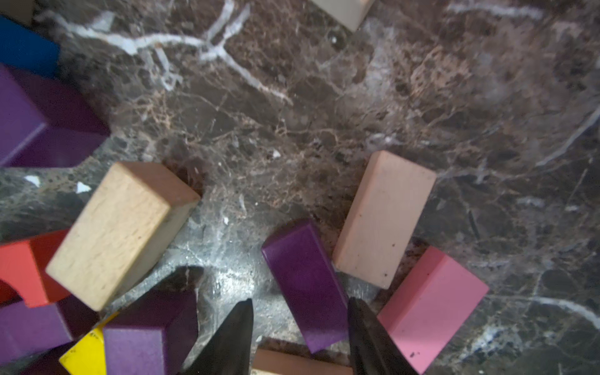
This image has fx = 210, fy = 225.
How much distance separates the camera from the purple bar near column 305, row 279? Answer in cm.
10.2 centimetres
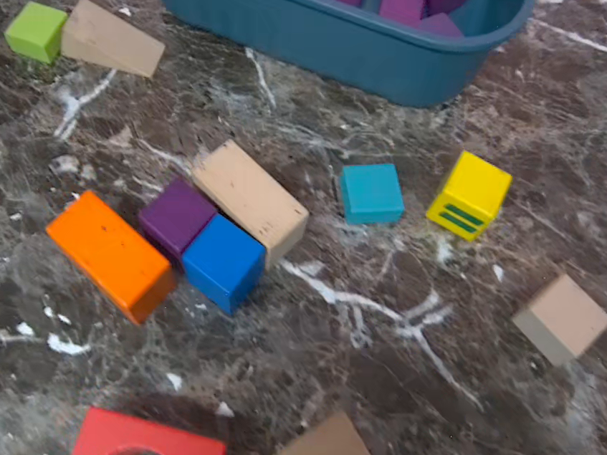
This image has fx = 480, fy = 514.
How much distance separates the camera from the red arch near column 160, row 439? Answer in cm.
19.4 centimetres
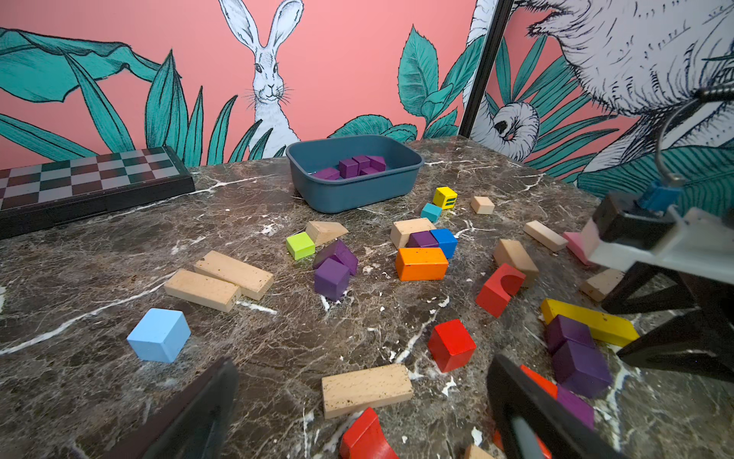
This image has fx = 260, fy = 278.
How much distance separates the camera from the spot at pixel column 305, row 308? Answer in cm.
28.2 centimetres
